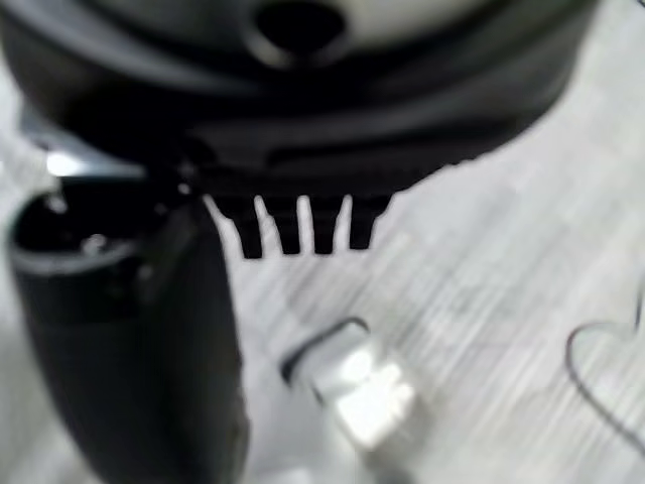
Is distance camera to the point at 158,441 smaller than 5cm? Nope.
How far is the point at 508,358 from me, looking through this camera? 61.1cm.
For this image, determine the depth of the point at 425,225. 64.5cm.
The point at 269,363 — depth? 57.3cm.
